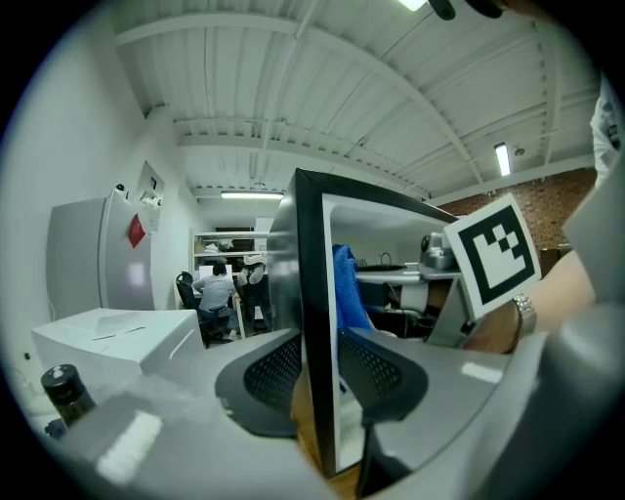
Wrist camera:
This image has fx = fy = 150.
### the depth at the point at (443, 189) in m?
3.14 metres.

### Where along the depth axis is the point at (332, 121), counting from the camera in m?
1.53 metres.

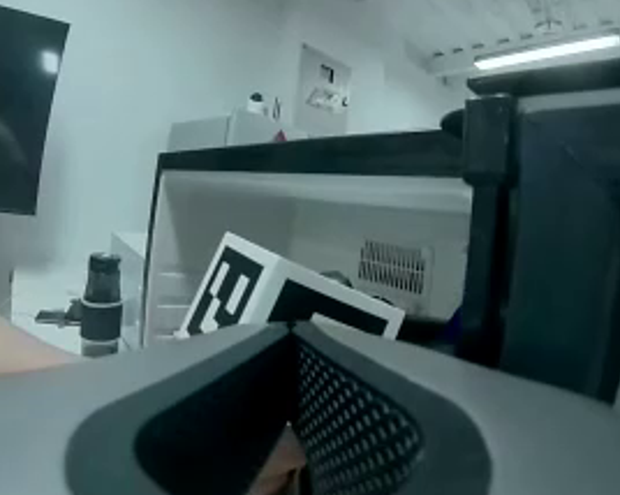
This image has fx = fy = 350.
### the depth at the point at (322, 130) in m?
2.18 metres.

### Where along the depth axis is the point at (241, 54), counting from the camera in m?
1.87 metres.

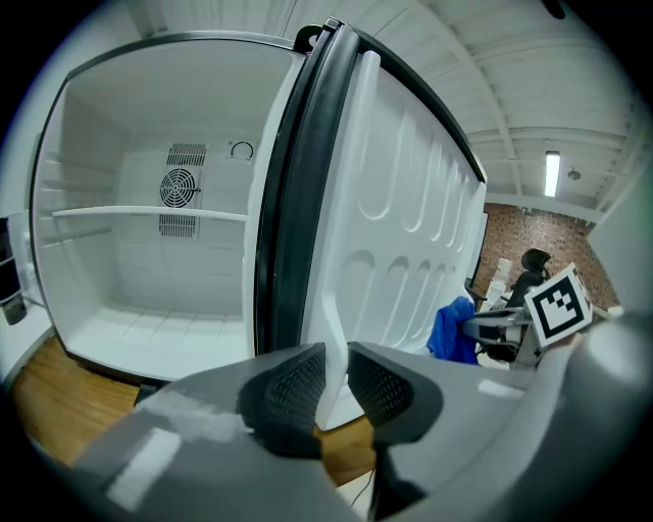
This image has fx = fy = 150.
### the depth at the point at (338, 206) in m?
0.09 metres.

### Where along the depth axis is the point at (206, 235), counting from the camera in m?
0.27 metres.

